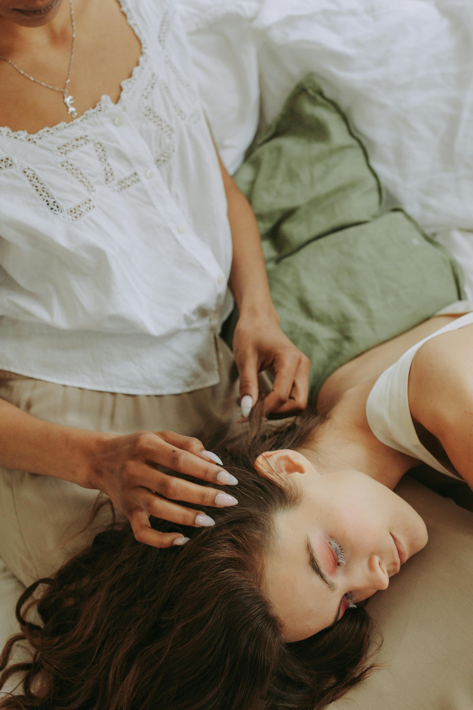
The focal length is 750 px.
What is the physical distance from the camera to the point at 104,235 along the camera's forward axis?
1.19 m

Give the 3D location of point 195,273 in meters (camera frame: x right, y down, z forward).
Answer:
(-0.07, -0.14, 1.31)

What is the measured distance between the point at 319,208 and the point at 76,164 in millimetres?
534

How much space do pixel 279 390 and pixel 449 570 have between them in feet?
1.24

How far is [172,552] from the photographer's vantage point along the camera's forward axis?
1.03 metres

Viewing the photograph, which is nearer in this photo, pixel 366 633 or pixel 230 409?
pixel 366 633

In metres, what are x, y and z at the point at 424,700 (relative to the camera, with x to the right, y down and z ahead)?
(0.24, 0.44, 0.96)

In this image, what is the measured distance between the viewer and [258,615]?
97 centimetres

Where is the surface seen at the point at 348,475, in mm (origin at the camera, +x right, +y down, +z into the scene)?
(162, 174, 1076)

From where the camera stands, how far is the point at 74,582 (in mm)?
1137

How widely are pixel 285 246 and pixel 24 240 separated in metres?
0.56

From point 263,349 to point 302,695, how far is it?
21.5 inches

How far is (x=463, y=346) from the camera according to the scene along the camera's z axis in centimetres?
109

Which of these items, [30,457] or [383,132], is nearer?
[30,457]

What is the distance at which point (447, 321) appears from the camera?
1355mm

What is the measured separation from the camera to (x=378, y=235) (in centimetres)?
145

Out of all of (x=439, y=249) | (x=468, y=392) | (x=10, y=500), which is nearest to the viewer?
(x=468, y=392)

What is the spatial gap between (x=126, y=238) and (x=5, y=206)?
0.20 metres

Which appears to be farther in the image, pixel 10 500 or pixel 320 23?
pixel 320 23

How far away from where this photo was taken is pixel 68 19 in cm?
123

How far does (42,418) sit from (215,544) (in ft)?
1.31

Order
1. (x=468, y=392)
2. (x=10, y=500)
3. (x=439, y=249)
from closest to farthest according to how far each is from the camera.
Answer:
(x=468, y=392), (x=10, y=500), (x=439, y=249)

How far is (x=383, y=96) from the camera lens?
1523mm
